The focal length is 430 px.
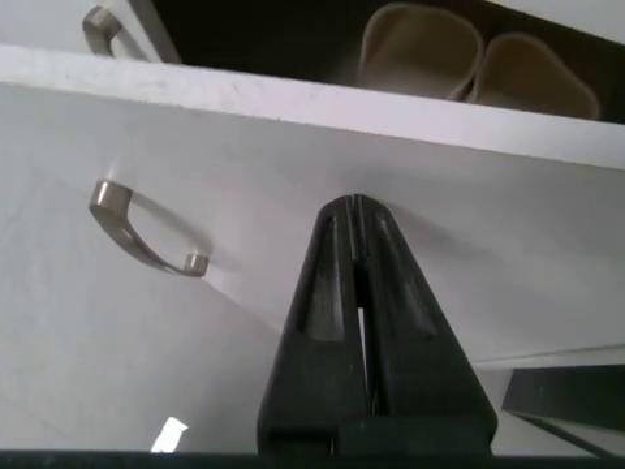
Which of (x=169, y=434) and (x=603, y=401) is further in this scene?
(x=169, y=434)

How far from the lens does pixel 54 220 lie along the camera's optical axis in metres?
1.075

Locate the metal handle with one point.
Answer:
(150,235)

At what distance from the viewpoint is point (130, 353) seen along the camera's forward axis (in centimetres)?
96.6

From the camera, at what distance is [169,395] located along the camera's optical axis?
935 mm

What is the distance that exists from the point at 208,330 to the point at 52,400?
1.250 feet

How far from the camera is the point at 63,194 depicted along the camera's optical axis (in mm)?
1090

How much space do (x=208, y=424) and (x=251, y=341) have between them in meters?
0.191

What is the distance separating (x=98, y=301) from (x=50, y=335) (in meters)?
0.133

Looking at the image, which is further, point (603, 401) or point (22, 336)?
point (22, 336)

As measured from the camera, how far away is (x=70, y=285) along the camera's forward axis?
1022 millimetres

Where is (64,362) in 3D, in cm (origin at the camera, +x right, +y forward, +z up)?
(-56.4, 97.7, -29.2)

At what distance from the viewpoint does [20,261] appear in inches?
41.44

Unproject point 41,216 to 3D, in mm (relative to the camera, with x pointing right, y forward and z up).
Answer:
(-683, 1082, 45)

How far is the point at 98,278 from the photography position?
102.0 centimetres

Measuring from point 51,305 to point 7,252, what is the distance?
7.58 inches

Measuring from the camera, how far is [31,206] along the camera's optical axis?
1.093 metres
